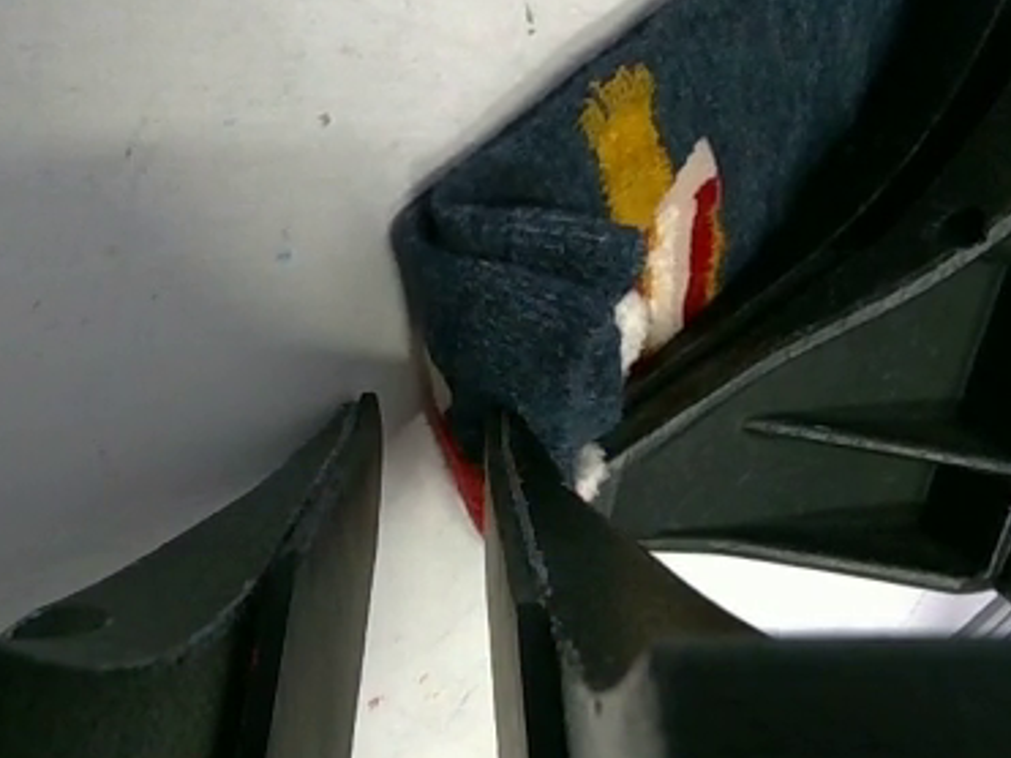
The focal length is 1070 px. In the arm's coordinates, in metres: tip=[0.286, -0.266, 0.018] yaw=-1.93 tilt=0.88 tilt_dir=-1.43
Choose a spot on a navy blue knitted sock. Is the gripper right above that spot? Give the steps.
Navy blue knitted sock: pixel (579, 238)
Where the gripper would land: (387, 404)
Gap right in the image ~ 0.023 m
Gap up in the image ~ 0.024 m
Image right, in the arm's axes = (cos(yaw), sin(yaw)) = (cos(-1.93), sin(-1.93)) = (-0.352, -0.936)
Image up, in the arm's axes = (-sin(yaw), cos(yaw)) = (0.936, -0.352)
Move = gap right * image right + gap up * image up = 0.023 * (-0.352, -0.936) + 0.024 * (0.936, -0.352) = (0.014, -0.030) m
Target = tip + move = (0.286, -0.266) + (0.014, -0.030) = (0.300, -0.296) m
Distance to move = sqrt(0.014**2 + (-0.030)**2) = 0.033 m
Lined up (within 0.02 m)? 0.033 >= 0.02, so no
